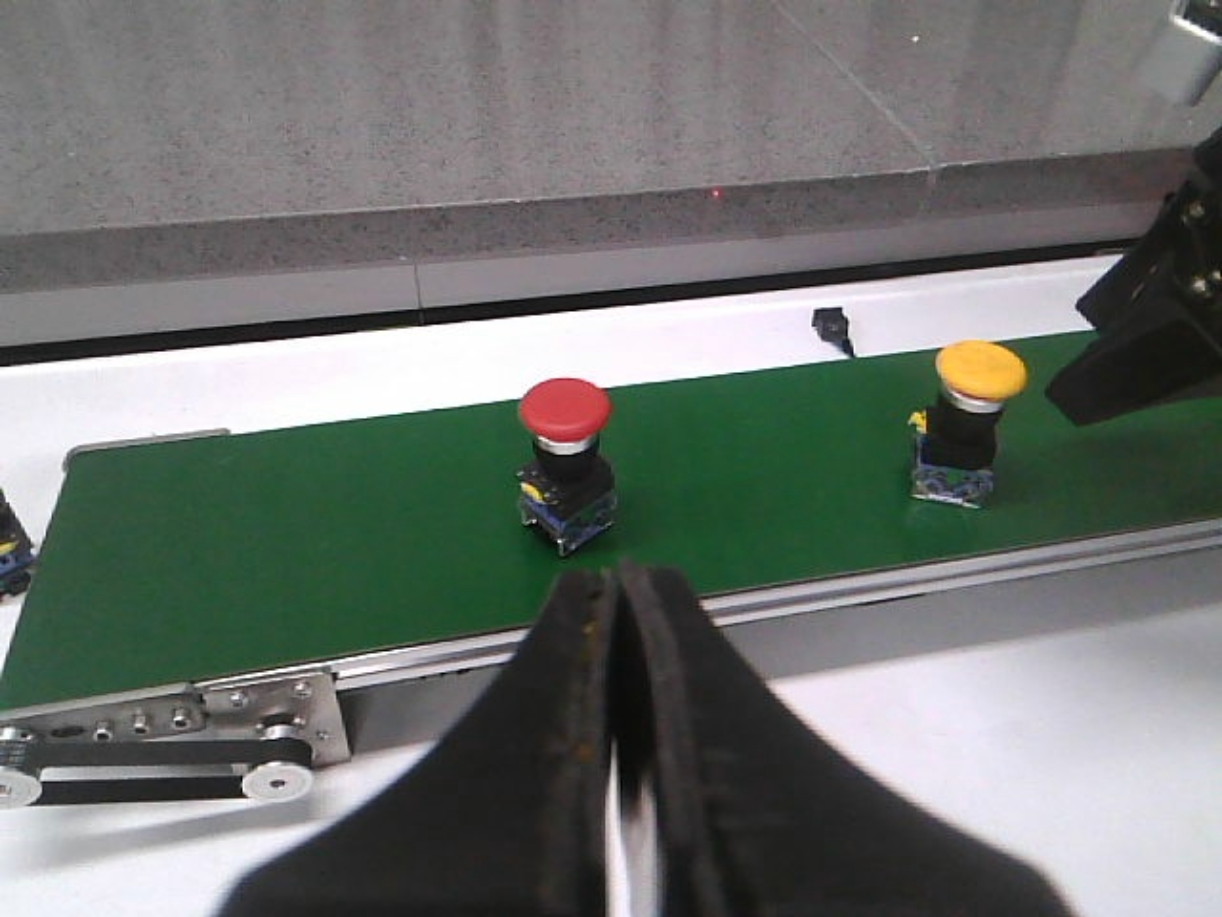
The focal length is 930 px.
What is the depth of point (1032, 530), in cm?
43.4
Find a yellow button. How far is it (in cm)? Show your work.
Position in the image: (982, 371)
Opposite edges: (938, 370), (1026, 370)
Size in pixels = 1026 - 938 = 88 px
Actual size ~ 3.6 cm
Depth = focal length * actual size / size in pixels = 930 * 3.6 / 88 = 38.0 cm
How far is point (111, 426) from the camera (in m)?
0.59
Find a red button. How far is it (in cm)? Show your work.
Position in the image: (562, 409)
Opposite edges: (520, 410), (610, 410)
Size in pixels = 610 - 520 = 90 px
Actual size ~ 3.7 cm
Depth = focal length * actual size / size in pixels = 930 * 3.7 / 90 = 38.2 cm
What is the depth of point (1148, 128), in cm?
71.3
